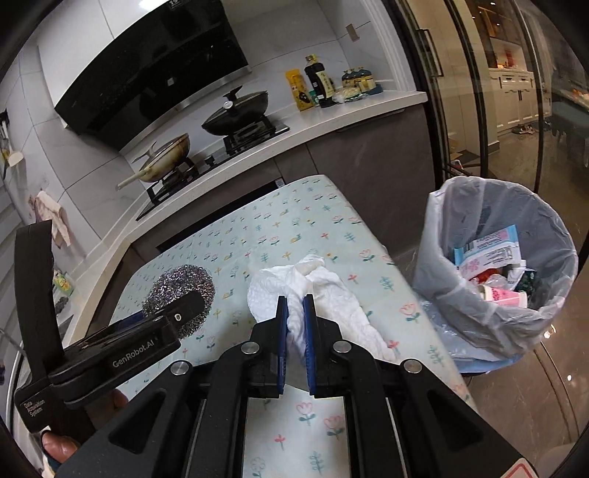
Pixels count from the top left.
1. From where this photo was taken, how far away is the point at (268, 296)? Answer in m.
~0.131 m
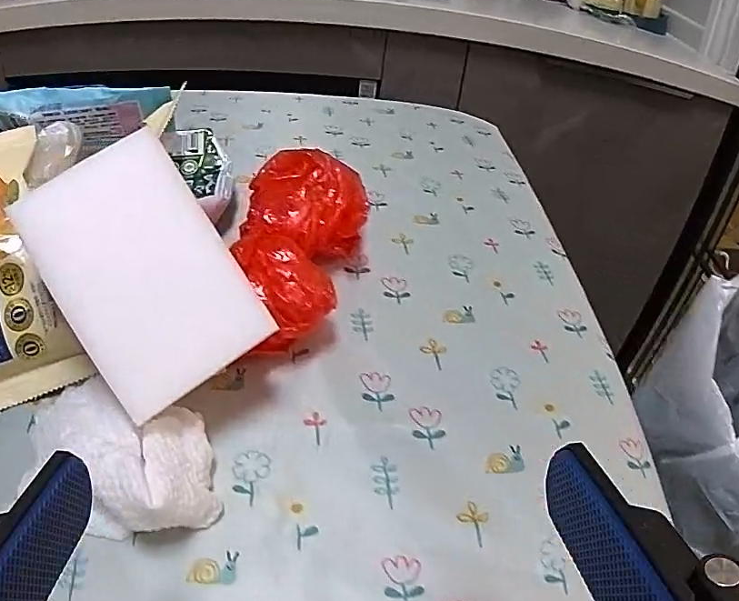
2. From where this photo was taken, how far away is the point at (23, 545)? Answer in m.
~0.073 m
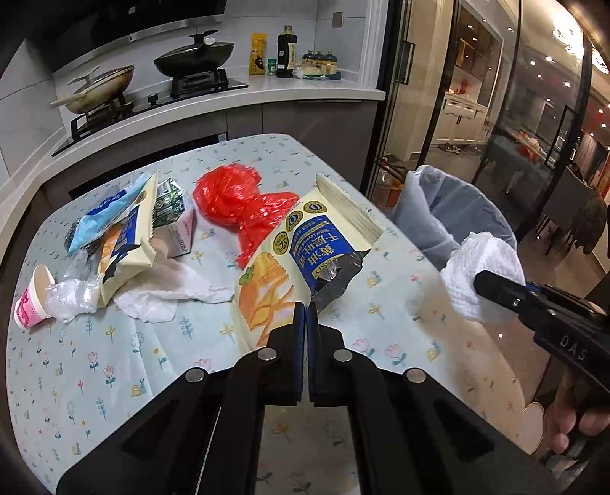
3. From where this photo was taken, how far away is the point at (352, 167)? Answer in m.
~1.034 m
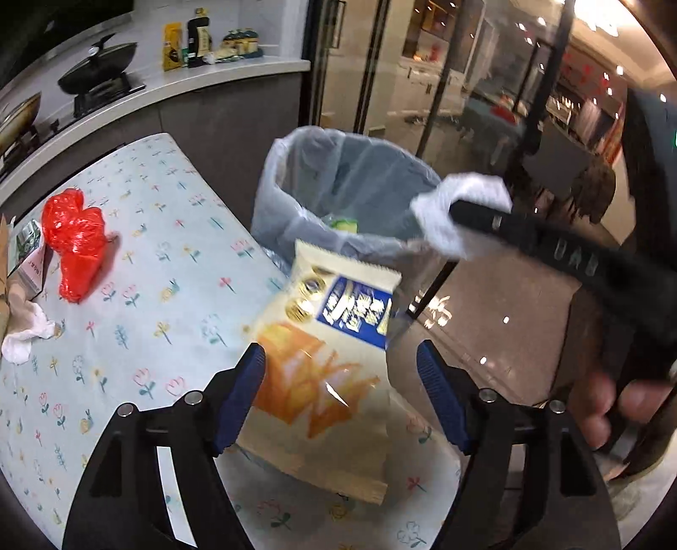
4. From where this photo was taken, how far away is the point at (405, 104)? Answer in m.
~2.172 m
